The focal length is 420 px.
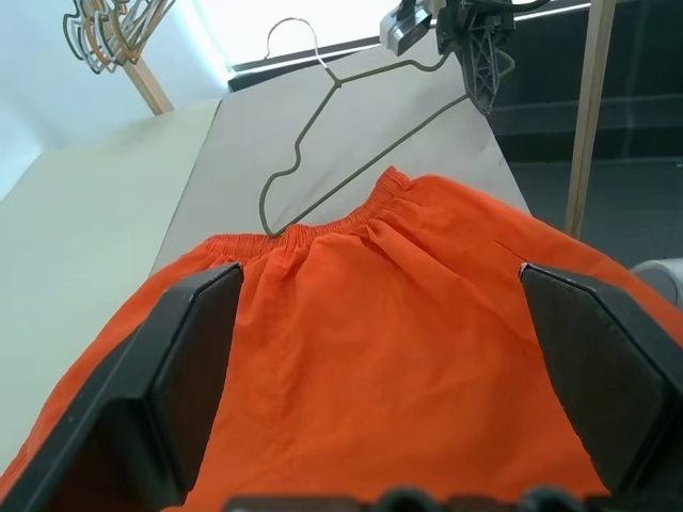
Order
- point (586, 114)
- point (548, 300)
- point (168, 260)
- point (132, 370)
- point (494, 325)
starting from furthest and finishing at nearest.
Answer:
point (586, 114) → point (168, 260) → point (494, 325) → point (548, 300) → point (132, 370)

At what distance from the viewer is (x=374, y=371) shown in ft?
0.920

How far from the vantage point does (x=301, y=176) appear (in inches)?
19.48

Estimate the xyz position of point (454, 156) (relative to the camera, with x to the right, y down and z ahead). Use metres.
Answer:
(0.116, -0.104, 0.433)

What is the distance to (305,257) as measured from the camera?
0.364m

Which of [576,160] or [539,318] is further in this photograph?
[576,160]

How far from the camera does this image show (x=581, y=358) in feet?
0.262

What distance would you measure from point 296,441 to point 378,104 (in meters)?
0.437

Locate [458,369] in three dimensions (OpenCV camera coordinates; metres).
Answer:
(0.073, 0.070, 0.261)

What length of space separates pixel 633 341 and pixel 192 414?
7.4 cm

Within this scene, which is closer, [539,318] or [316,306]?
[539,318]

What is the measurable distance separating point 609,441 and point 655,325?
2.1 centimetres

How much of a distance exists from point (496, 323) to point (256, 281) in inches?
7.53

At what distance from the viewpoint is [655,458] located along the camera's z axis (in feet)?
0.208

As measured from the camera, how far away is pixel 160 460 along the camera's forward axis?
6.7cm

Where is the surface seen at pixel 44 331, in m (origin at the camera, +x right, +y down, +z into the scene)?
(-0.321, 0.080, 0.451)

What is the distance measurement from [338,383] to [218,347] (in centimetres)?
20.9

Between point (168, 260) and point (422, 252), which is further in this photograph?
point (168, 260)

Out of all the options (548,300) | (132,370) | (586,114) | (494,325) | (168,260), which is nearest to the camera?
(132,370)

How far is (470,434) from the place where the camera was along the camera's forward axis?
0.238 metres

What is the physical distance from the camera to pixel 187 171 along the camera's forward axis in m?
0.597

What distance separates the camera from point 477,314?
0.277m

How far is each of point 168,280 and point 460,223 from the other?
0.851ft
